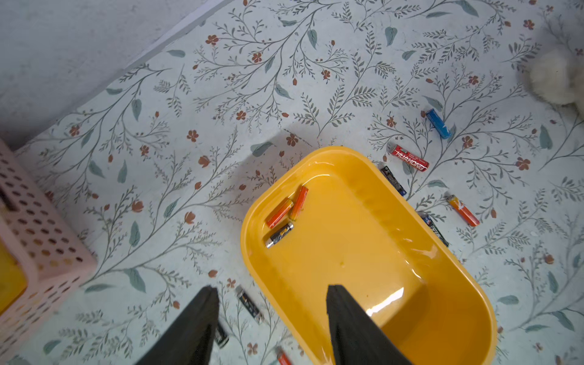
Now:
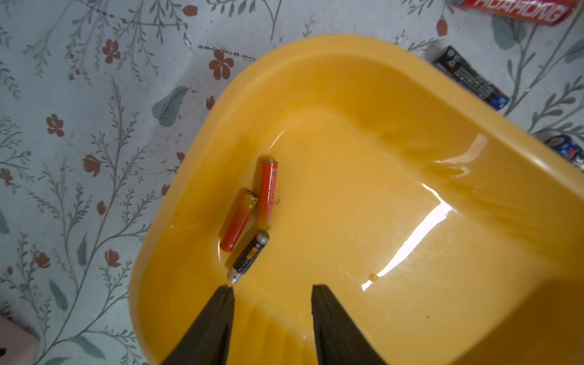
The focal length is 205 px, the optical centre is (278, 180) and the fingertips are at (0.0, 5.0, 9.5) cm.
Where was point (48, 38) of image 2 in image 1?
[211, 99]
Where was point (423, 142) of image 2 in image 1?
[373, 196]
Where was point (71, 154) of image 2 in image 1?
[194, 152]
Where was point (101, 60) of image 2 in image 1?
[234, 117]
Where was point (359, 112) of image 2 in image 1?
[348, 177]
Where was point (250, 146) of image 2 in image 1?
[296, 179]
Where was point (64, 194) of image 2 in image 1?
[177, 171]
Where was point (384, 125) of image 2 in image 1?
[358, 187]
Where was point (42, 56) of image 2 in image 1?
[203, 104]
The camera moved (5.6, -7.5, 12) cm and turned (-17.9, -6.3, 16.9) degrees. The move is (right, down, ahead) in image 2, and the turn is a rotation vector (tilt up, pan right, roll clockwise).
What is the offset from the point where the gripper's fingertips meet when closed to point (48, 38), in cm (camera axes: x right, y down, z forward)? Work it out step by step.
In image 1: (211, 99)
Lens distortion: small
With the camera's turn undone = (211, 99) rotated by (17.9, 6.3, -16.9) degrees = (192, 43)
Shift in x = 192 - 48 = 144 px
Pixels from centre = 192 - 278 = -86 px
Depth = (focal length × move right - pixels from centre × move ahead) / shift = (205 × 5.6 - (-86) × 12) / 144 = (1148 - (-1032)) / 144 = 2180 / 144 = 15.1 cm
Right of the camera ≈ -17.0 cm
Down from the camera ≈ -9.9 cm
Offset = (right, down, depth) - fingertips = (-17.0, -9.9, 15.1) - (0.0, 5.0, 9.5) = (-17.0, -14.9, 5.6) cm
Between the fingers? no
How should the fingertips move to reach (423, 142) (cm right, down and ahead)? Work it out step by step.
In image 1: (373, 196)
Lens distortion: small, but non-square pixels can throw off triangulation
Depth ≈ 10.2 cm
Right of the camera = (x - centre x) × depth / focal length = (423 - 278) × 10.2 / 205 = 7.2 cm
Down from the camera = (y - centre y) × depth / focal length = (142 - 180) × 10.2 / 205 = -1.9 cm
Offset = (right, down, depth) - fingertips = (7.2, -1.9, 10.2) - (0.0, 5.0, 9.5) = (7.2, -6.9, 0.7) cm
Between the fingers? no
